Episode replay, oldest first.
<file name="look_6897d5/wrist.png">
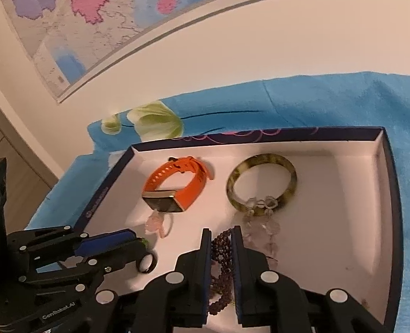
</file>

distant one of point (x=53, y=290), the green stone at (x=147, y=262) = The green stone at (x=147, y=262)
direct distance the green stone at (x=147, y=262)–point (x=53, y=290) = 90 mm
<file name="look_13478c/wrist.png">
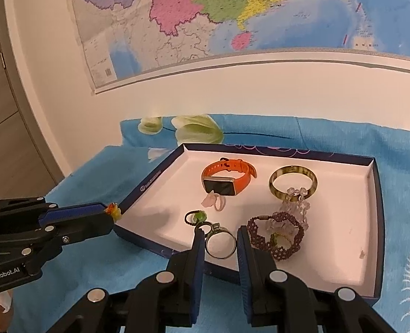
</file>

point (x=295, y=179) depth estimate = 270 mm
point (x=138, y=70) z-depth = 470 mm
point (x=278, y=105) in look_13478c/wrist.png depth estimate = 344 mm
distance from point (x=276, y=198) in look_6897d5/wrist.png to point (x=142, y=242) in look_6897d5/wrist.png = 116 mm
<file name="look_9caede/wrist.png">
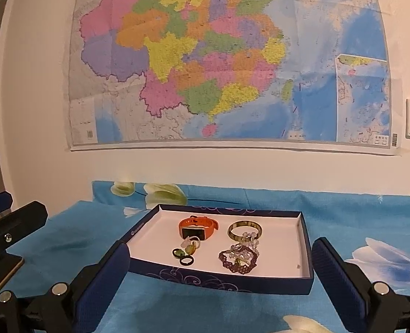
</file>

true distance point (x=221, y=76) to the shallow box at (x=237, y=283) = 397 mm
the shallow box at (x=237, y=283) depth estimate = 248 mm
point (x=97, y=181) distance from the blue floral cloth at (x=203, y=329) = 558 mm
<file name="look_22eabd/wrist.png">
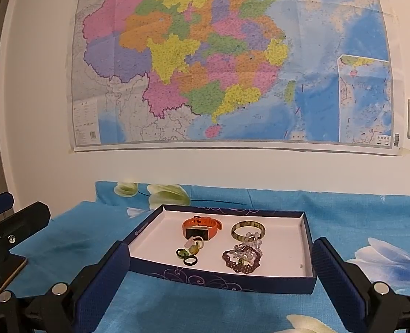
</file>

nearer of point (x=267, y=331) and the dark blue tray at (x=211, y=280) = Point (x=267, y=331)
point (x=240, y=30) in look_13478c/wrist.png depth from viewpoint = 303 mm
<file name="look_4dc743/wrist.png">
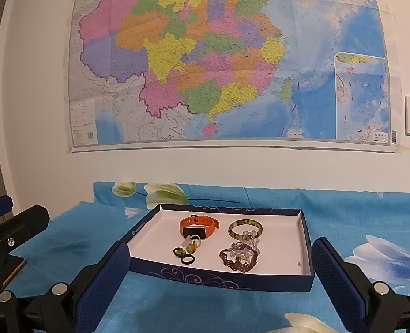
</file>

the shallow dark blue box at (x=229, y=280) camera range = 253 mm
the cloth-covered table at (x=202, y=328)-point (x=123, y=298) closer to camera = The cloth-covered table at (x=202, y=328)
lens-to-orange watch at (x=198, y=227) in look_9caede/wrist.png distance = 372 mm
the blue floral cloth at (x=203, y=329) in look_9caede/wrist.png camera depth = 199 mm
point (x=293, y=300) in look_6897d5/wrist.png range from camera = 58 mm
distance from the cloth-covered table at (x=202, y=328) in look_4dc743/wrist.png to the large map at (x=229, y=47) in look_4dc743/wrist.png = 494 mm
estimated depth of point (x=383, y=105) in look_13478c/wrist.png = 239 mm
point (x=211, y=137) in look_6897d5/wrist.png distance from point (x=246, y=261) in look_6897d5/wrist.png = 156 mm
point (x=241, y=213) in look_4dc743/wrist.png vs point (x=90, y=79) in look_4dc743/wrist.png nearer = Point (x=241, y=213) in look_4dc743/wrist.png
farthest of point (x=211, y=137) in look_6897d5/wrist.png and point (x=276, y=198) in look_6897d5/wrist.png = Point (x=211, y=137) in look_6897d5/wrist.png
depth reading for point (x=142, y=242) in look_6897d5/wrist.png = 177 mm
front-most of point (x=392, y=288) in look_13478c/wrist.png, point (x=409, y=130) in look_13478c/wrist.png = Point (x=392, y=288) in look_13478c/wrist.png
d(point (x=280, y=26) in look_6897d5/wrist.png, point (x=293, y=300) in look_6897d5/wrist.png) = 229 mm
